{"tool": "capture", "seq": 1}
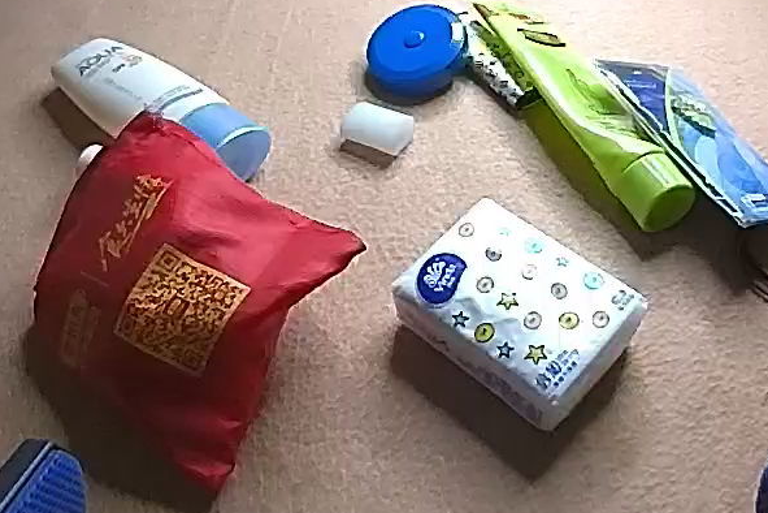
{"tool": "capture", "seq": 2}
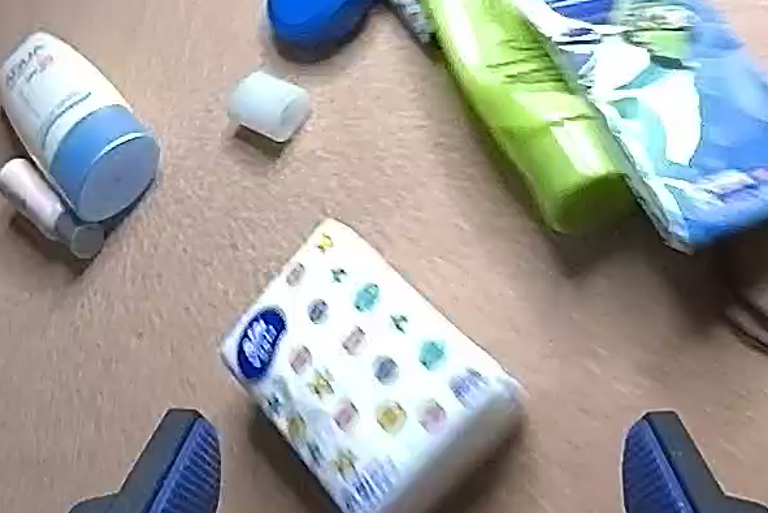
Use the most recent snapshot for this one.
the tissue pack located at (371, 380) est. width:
5cm
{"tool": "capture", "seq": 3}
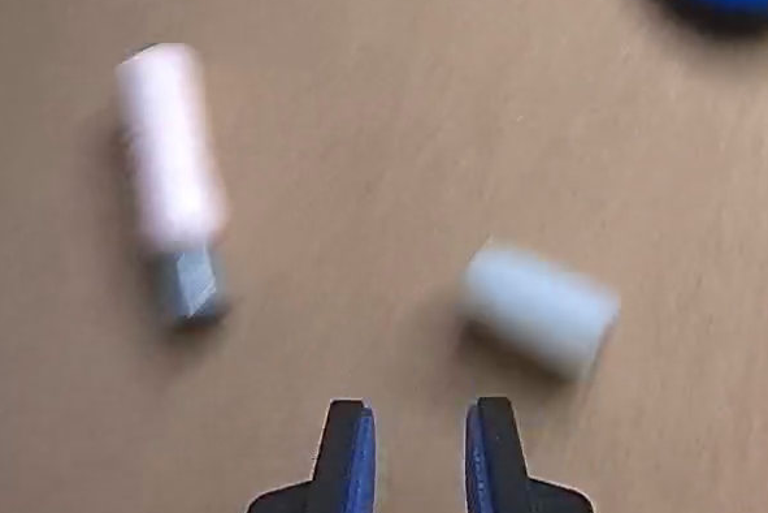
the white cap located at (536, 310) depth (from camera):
15cm
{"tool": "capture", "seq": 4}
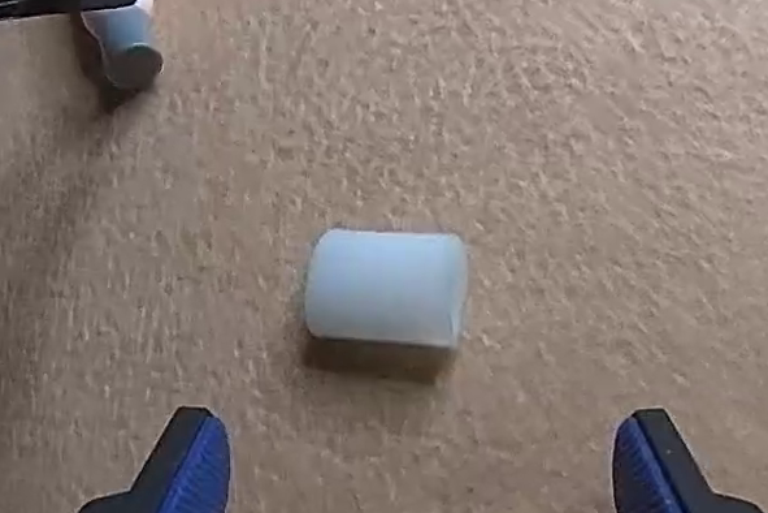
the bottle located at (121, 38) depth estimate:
19cm
